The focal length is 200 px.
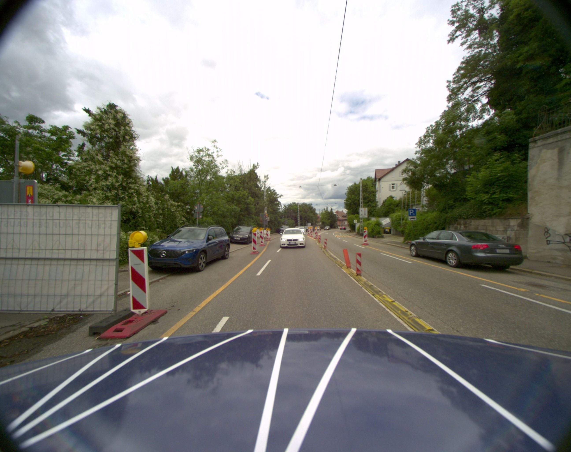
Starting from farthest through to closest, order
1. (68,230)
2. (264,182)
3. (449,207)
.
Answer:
(264,182) → (449,207) → (68,230)

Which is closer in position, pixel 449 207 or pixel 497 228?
pixel 497 228

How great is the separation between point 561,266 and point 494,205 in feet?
11.2

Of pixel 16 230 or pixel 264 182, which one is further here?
pixel 264 182

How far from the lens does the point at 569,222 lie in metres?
6.90

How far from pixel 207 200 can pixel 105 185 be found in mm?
8961

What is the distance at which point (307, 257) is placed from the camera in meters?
10.7

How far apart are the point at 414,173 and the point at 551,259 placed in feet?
28.4

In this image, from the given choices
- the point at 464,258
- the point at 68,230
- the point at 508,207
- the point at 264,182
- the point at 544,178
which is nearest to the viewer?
the point at 68,230

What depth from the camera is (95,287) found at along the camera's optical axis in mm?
3265

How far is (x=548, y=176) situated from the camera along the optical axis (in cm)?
741

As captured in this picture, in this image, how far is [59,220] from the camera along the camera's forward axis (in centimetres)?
327

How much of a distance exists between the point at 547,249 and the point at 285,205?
234 feet

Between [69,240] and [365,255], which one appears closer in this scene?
[69,240]

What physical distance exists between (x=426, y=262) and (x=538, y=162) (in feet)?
17.8

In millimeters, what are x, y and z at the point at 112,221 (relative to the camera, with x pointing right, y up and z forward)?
(-2844, 111, 3280)

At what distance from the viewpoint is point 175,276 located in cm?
704

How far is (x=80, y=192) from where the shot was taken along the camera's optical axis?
11.5 meters

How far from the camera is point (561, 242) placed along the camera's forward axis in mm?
7082

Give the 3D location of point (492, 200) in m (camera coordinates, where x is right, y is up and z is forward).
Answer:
(9.62, 1.31, 9.39)

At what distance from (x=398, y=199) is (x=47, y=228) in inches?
2421

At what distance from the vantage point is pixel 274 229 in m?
38.6

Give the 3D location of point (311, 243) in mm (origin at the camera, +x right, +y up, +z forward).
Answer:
(2344, -1469, 18846)
